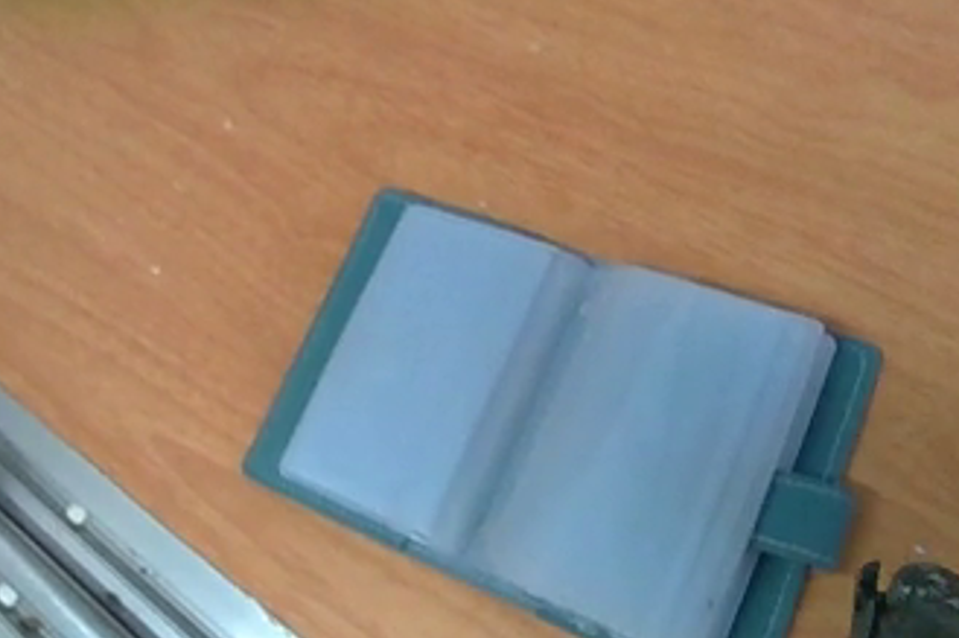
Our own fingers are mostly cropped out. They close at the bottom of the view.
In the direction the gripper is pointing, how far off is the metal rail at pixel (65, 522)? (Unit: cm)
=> 23 centimetres.
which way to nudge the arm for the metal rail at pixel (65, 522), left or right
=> Left.
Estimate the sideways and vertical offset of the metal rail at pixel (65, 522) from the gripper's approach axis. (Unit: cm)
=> 9 centimetres to the left / 18 centimetres down.
